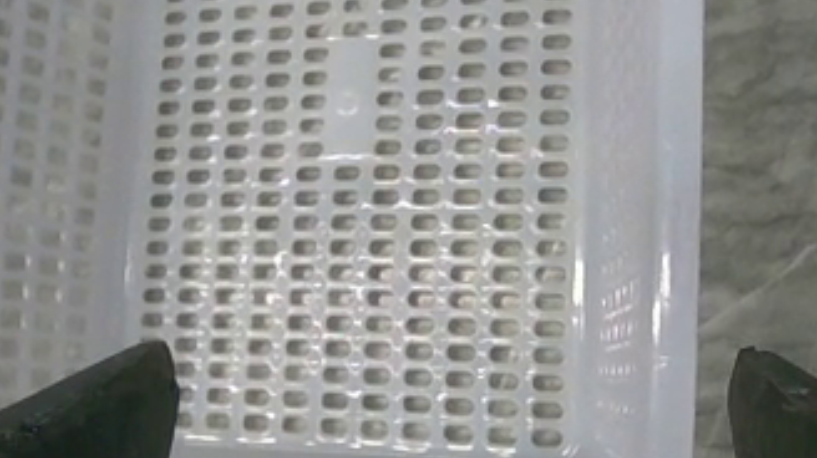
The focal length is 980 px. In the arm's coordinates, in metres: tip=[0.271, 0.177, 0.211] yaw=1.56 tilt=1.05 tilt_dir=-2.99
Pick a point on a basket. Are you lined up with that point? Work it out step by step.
Basket: at (272, 46)
Where the gripper would land, going straight down: (629, 390)
Error right in the image ≈ -0.138 m
Error up in the image ≈ 0.137 m
Image right, in the arm's axes = (cos(yaw), sin(yaw)) = (cos(1.56), sin(1.56)) = (0.011, 1.000)
Image up, in the arm's axes = (-sin(yaw), cos(yaw)) = (-1.000, 0.011)
Move = error right × image right + error up × image up = -0.138 × (0.011, 1.000) + 0.137 × (-1.000, 0.011) = (-0.139, -0.136) m
Goal = tip + move = (0.271, 0.177) + (-0.139, -0.136) = (0.132, 0.041) m
Distance to move = √((-0.139)² + (-0.136)²) = 0.194 m
Lined up (within 0.02 m)? 0.194 ≥ 0.02, so no
